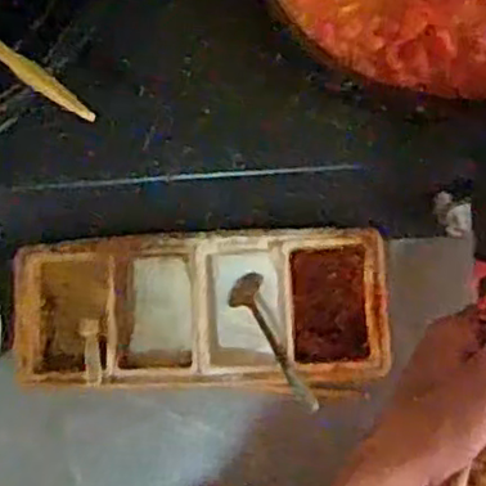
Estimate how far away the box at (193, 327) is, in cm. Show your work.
Edges: (14, 313), (388, 313)
Physical span: about 32.4 cm
Span in the image = 388 - 14 = 374 px
Focal length: about 820 px
Distance from the camera = focal length * physical span / span in the image = 820 * 32.4 / 374 = 71.0 cm
